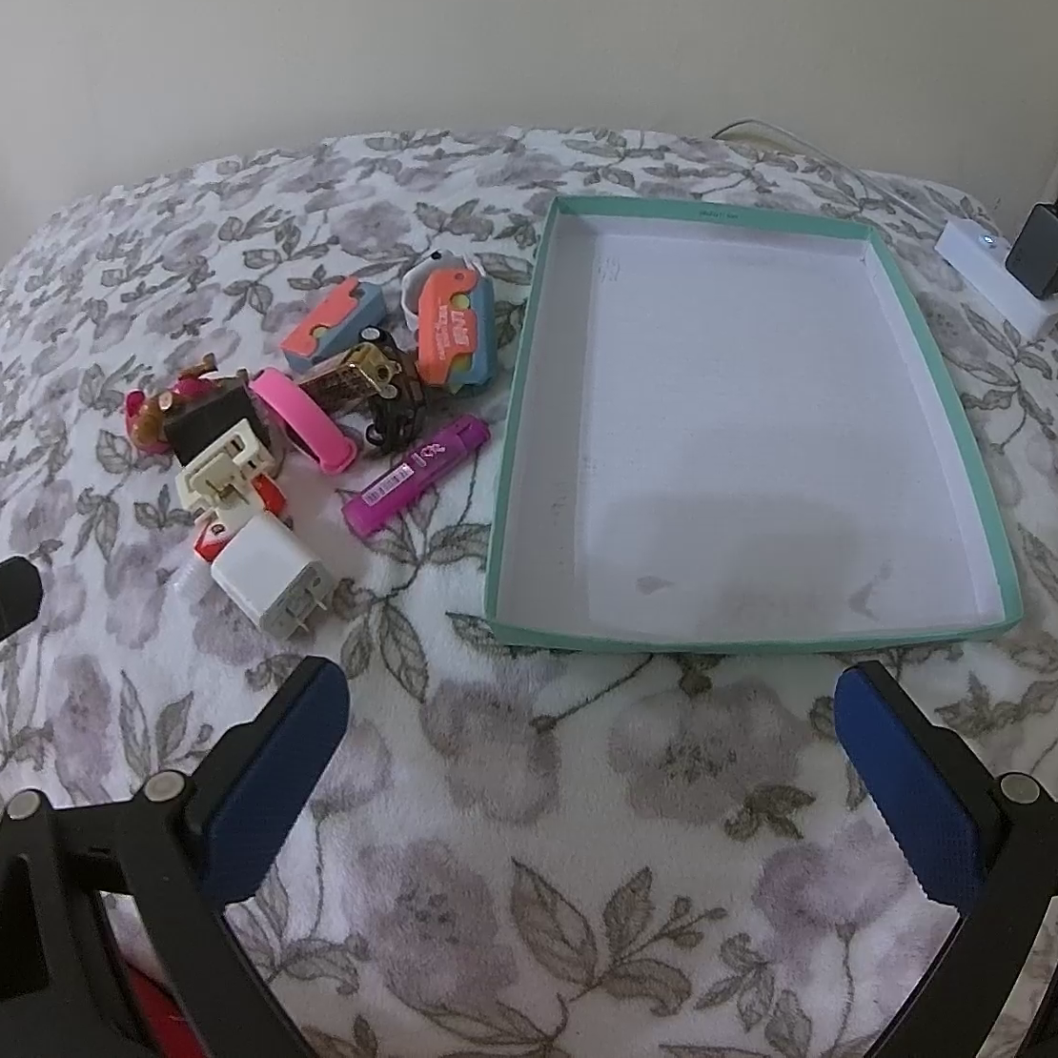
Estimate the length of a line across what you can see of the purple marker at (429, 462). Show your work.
Actual span ≈ 8.2 cm
Edge pixels: (350, 526), (482, 421)
Span in the image = sqrt((482 - 350)^2 + (526 - 421)^2) = 169 px
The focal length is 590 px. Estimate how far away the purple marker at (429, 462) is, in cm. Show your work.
Depth = focal length * actual span / span in the image = 590 * 8.2 / 169 = 28.6 cm
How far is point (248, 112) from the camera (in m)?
0.507
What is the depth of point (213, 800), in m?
0.062
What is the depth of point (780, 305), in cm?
34.3
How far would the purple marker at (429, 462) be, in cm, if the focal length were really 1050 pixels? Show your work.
Depth = focal length * actual span / span in the image = 1050 * 8.2 / 169 = 50.9 cm
